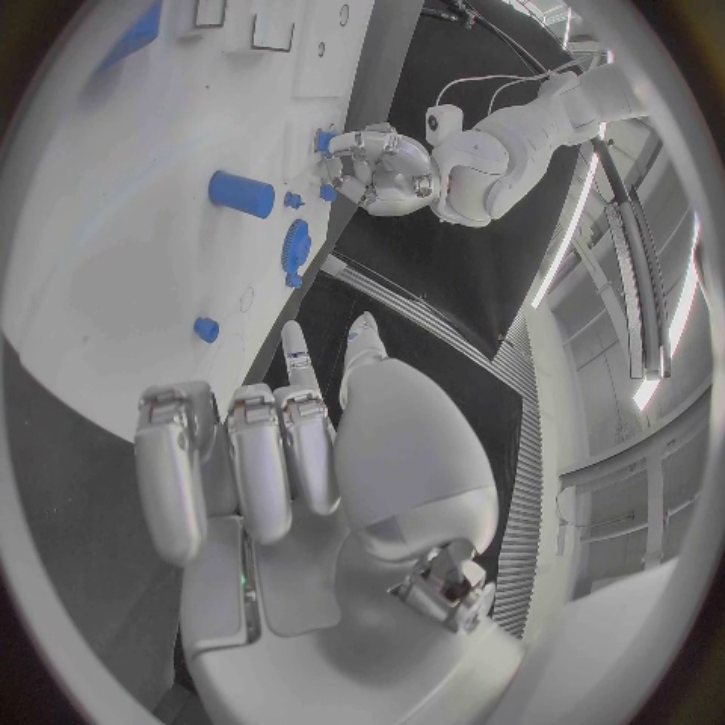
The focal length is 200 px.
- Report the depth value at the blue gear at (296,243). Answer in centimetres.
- 24.3 centimetres
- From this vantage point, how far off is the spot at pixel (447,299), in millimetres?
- 1178 millimetres
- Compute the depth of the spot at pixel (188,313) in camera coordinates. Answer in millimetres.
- 106 millimetres
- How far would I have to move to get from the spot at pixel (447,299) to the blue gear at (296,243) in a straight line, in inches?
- 45.6 inches
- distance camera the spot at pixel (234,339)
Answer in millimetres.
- 199 millimetres
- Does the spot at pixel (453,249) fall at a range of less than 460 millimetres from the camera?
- No
